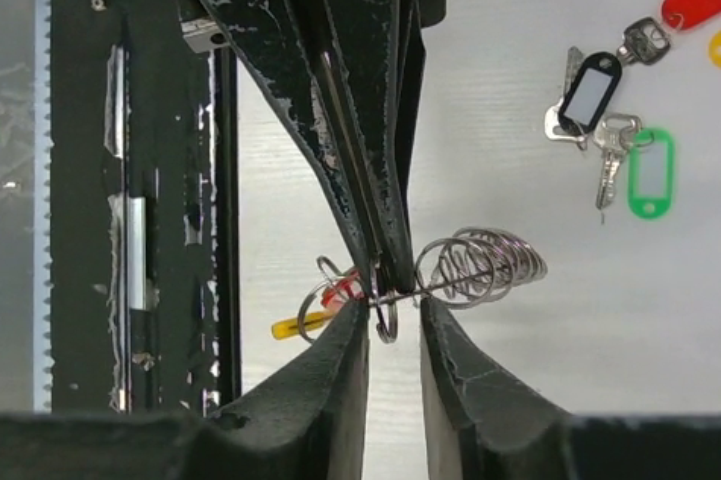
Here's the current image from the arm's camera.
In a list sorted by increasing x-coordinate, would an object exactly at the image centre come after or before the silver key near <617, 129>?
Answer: Before
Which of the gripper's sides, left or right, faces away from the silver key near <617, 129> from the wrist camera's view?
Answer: Left
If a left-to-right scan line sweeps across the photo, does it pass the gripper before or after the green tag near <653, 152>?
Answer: Before
